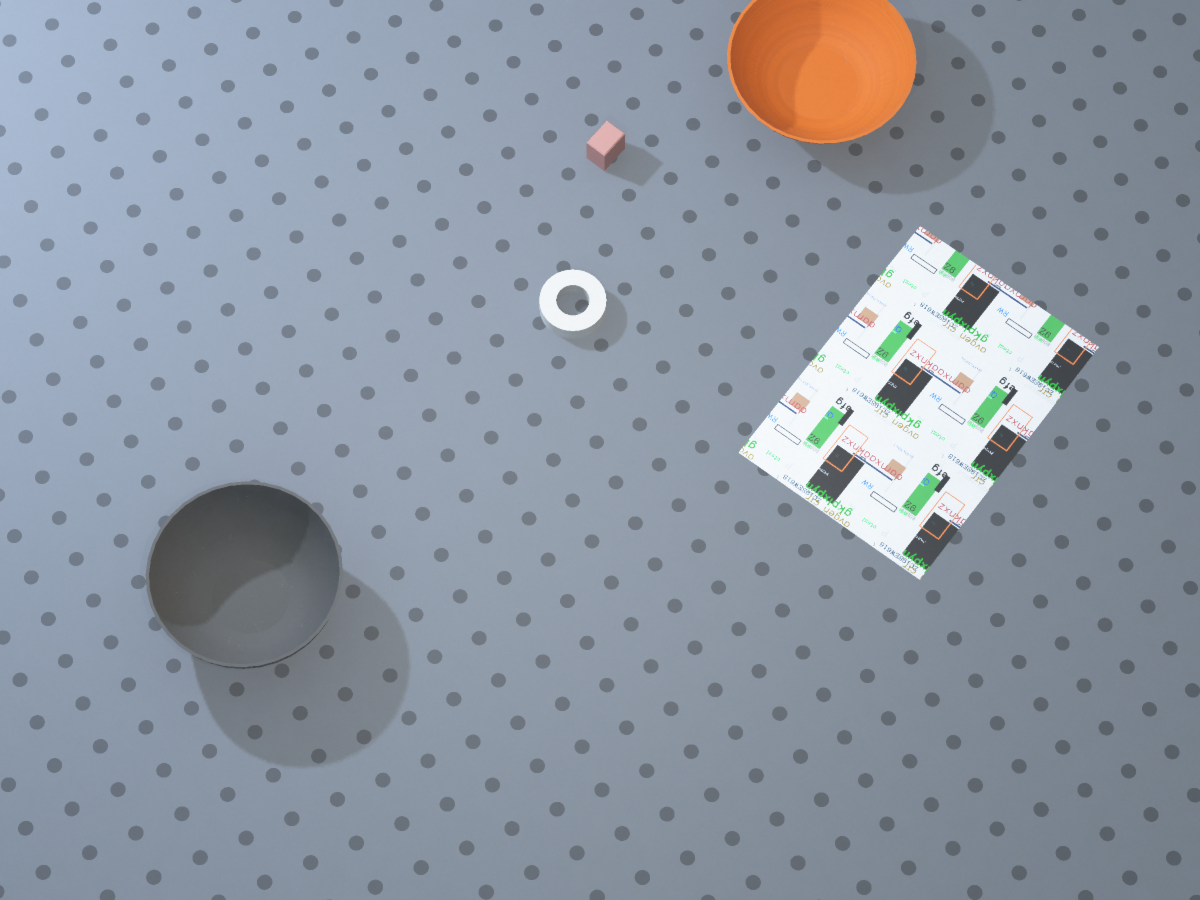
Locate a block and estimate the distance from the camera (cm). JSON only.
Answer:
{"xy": [605, 145], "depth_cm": 333.5}

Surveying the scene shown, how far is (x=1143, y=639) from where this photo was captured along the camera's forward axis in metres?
3.193

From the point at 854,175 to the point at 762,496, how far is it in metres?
0.349

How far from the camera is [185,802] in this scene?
3.129m

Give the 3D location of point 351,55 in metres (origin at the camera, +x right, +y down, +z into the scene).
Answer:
(-0.246, -0.390, 3.408)

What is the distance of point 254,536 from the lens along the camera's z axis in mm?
3209

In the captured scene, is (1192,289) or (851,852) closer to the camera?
(851,852)

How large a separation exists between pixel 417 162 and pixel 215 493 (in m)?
0.414

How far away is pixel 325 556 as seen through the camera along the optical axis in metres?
3.177

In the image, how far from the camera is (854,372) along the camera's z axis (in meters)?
3.288

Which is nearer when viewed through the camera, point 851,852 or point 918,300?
point 851,852

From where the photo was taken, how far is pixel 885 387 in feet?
10.771

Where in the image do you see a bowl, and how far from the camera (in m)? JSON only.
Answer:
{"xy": [821, 66], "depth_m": 3.403}

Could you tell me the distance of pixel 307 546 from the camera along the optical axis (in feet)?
10.476

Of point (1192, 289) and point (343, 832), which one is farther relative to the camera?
point (1192, 289)

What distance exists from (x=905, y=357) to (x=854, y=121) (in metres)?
0.250

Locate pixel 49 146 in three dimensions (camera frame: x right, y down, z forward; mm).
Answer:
(-538, -297, 3369)

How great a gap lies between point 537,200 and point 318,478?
35.5cm

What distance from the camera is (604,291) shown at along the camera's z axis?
3.296 m
